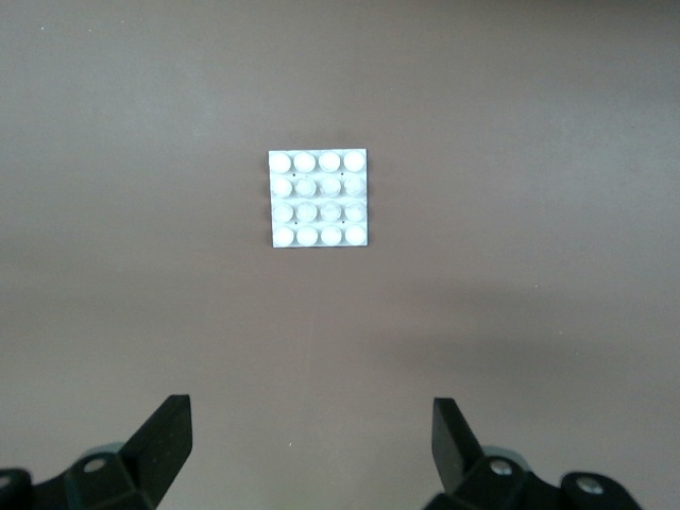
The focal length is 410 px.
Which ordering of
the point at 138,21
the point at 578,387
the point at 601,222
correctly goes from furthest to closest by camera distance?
the point at 578,387
the point at 601,222
the point at 138,21

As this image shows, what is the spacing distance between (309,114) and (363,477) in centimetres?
53.8

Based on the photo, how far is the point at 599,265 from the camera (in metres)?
0.56

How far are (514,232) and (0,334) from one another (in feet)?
2.43

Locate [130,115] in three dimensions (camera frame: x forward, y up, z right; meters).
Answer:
(0.532, 0.184, -0.277)

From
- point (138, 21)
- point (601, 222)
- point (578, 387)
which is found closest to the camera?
point (138, 21)

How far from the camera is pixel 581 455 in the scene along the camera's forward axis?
618 mm

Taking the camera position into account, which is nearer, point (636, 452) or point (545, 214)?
point (545, 214)

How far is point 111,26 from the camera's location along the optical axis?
1.680 feet

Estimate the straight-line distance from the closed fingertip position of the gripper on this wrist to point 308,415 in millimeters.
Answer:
480

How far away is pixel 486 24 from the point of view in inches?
20.09

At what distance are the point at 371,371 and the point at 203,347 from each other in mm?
244

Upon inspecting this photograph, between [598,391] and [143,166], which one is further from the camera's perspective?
[598,391]

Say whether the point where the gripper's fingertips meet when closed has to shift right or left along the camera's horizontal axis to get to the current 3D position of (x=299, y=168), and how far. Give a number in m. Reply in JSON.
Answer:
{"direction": "left", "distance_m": 0.045}

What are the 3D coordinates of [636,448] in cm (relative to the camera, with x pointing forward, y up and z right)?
(61.5, -29.0, 44.4)

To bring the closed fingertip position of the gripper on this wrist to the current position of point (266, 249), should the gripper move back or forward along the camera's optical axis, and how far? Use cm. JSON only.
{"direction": "forward", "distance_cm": 40.0}

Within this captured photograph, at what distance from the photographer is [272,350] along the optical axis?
1.936 feet

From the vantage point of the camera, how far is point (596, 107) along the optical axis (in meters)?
0.53

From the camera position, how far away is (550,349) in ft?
1.93

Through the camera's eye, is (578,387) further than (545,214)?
Yes

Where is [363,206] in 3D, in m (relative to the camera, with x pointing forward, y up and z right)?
(0.546, 0.066, 0.028)

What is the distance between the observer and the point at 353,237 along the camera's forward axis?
1.812 feet

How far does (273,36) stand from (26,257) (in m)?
0.45

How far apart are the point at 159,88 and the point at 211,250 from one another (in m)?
0.22

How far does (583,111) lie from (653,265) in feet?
0.78

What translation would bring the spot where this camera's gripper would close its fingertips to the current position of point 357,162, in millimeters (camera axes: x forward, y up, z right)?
(365, 181, 30)

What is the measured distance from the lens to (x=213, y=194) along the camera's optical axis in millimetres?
551
